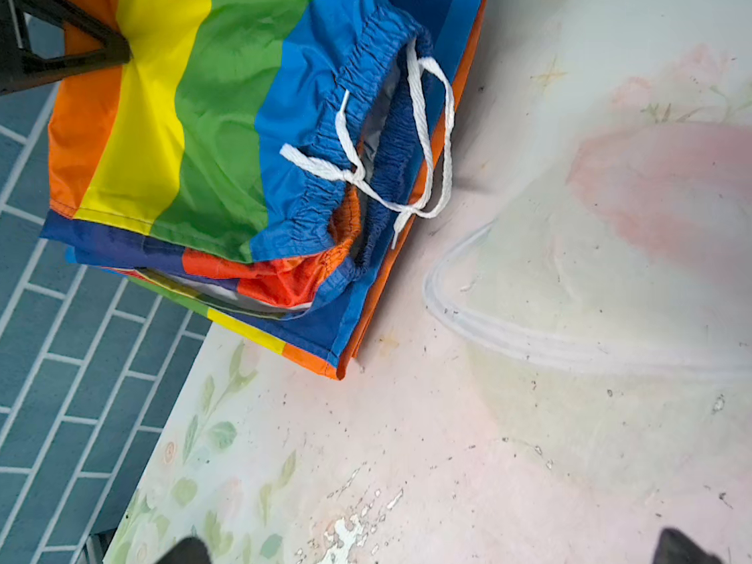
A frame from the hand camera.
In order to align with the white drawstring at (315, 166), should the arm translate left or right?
left
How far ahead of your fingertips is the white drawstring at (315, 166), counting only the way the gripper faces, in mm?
221
